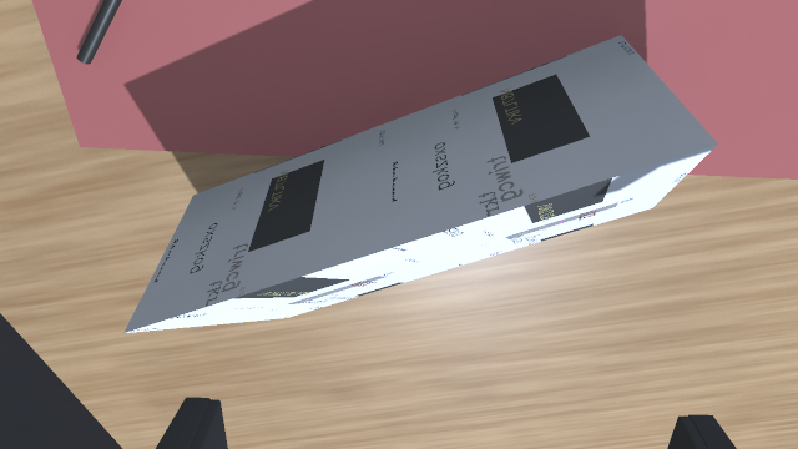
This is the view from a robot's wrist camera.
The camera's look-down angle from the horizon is 53 deg.
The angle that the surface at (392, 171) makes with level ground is 90 deg.
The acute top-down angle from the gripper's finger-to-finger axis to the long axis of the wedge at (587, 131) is 24 deg.
